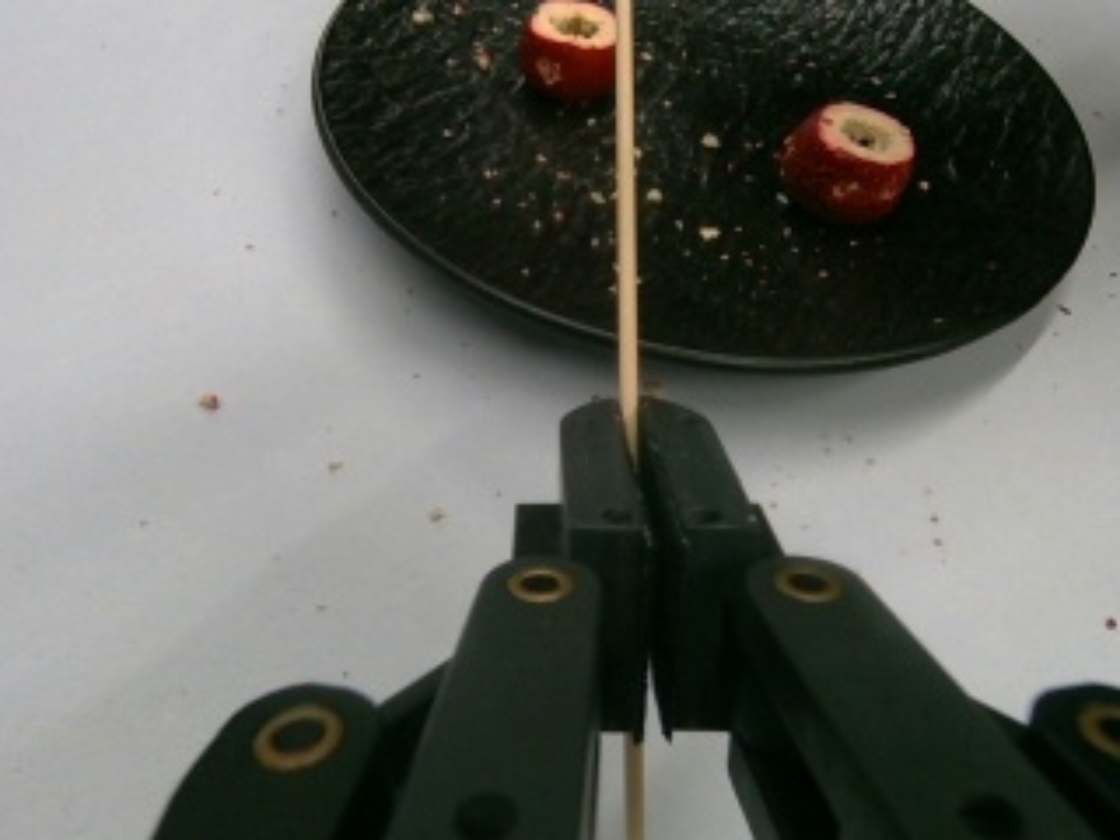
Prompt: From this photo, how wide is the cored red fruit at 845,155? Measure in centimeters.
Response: Maybe 3.1 centimeters.

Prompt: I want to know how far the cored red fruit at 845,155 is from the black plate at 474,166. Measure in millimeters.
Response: It's about 91 millimeters.

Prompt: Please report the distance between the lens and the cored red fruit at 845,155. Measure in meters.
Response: 0.180 meters or so.

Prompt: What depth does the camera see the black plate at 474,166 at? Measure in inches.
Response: Close to 7.6 inches.

